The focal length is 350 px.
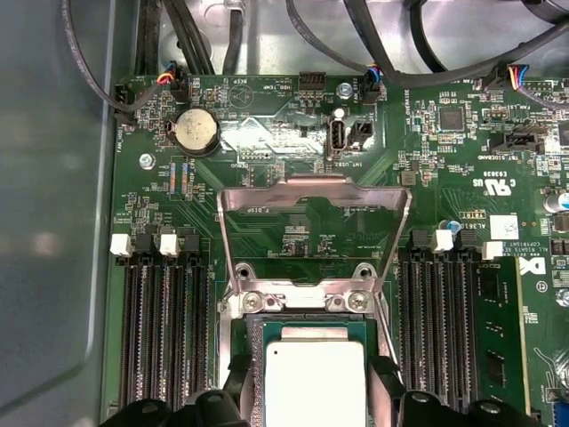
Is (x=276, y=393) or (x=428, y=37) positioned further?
(x=428, y=37)

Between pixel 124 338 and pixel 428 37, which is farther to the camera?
pixel 428 37

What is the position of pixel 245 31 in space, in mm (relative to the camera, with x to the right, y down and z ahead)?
(-20, -103, 192)

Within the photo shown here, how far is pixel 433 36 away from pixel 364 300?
5.78 inches

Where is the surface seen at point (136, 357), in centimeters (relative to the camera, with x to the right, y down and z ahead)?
(-6.5, 6.1, 15.5)

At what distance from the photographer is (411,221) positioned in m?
0.16

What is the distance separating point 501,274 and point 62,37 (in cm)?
19.3

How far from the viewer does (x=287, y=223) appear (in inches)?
6.47

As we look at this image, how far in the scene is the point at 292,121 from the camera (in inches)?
6.69

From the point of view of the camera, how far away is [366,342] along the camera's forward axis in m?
0.15

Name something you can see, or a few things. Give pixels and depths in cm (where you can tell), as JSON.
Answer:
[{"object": "cpu cover", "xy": [356, 190]}, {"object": "motherboard", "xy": [427, 151], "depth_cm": 16.8}]

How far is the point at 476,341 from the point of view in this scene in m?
0.15

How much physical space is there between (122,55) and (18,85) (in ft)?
0.25

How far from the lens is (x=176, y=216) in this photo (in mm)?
164

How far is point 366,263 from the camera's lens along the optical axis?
0.16 metres

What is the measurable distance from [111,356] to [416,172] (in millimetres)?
163

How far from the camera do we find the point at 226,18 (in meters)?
0.20

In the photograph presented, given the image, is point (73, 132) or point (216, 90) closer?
point (73, 132)
